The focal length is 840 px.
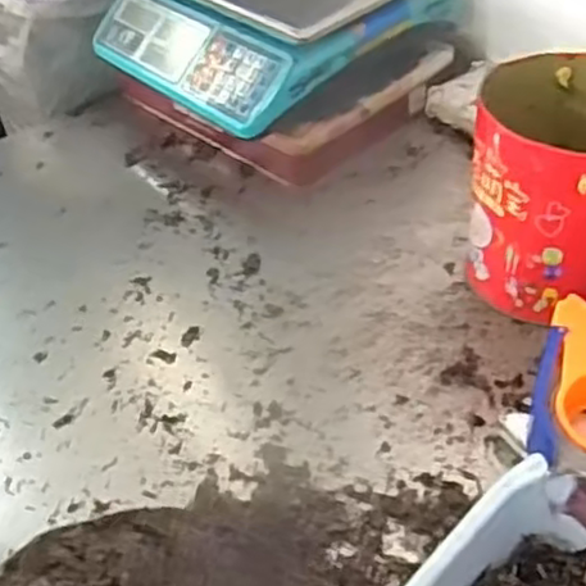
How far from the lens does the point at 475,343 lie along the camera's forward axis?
30.90 inches

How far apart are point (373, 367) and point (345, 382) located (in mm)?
31

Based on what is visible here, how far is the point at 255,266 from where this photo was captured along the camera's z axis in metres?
0.896

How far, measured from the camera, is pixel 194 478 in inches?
27.21

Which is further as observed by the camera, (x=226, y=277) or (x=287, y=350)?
(x=226, y=277)

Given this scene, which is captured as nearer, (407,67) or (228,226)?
(228,226)

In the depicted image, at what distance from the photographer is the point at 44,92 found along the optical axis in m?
1.172

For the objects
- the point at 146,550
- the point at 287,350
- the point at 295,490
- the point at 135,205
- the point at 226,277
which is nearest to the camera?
the point at 146,550

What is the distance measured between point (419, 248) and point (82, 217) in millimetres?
398

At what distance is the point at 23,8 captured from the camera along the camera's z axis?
3.666 ft

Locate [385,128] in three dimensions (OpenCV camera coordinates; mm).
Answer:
(117, -207, 1072)

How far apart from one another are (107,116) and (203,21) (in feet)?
0.754

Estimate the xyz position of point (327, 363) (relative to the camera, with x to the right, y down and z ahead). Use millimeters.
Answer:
(32, 66, 778)

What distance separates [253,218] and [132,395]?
0.284 meters

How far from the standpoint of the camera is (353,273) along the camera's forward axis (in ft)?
2.843

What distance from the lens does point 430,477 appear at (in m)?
0.668

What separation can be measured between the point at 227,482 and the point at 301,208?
1.275 ft

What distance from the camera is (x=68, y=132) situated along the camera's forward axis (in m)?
1.166

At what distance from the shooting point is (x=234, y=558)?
1.167 ft

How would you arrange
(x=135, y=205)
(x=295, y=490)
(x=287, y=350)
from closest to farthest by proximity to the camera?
1. (x=295, y=490)
2. (x=287, y=350)
3. (x=135, y=205)

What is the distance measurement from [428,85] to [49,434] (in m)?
0.643

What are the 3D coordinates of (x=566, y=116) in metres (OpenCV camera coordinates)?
(0.261, -0.169, 0.816)

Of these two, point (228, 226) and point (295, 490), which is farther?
point (228, 226)
